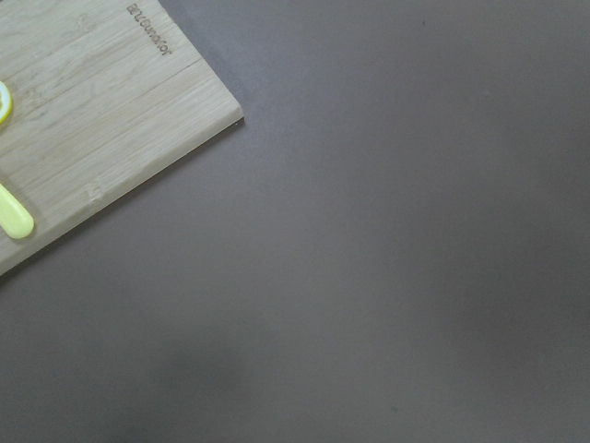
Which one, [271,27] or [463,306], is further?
[271,27]

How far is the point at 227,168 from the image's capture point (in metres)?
0.38

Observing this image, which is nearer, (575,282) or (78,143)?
(575,282)

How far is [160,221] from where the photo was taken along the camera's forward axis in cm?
36.3

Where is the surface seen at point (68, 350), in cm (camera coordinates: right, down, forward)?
(-17.9, 10.2, 33.5)

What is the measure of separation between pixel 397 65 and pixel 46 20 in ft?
1.10

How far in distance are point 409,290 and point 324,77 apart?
20.8 centimetres

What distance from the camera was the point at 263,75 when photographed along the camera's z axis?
1.317 feet

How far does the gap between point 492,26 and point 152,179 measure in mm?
353

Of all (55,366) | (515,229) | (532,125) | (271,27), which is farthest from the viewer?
(271,27)

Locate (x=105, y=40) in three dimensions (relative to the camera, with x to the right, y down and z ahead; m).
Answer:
(-0.178, -0.168, 0.396)

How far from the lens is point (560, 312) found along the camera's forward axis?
1.100 ft

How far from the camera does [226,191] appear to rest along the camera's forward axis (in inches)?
14.56

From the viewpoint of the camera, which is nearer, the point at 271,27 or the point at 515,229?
the point at 515,229

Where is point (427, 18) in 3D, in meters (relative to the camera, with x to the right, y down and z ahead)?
(0.128, -0.196, 0.416)

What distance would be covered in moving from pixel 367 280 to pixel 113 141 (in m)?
0.24

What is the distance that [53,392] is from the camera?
12.84 inches

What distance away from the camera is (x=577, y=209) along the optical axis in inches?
14.13

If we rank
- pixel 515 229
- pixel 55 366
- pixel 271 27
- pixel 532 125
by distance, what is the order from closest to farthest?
pixel 55 366 < pixel 515 229 < pixel 532 125 < pixel 271 27

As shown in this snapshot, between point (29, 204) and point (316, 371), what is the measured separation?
269mm

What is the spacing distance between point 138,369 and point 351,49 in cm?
33.9

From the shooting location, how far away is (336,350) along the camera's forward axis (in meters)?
0.33

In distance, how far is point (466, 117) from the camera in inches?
15.17
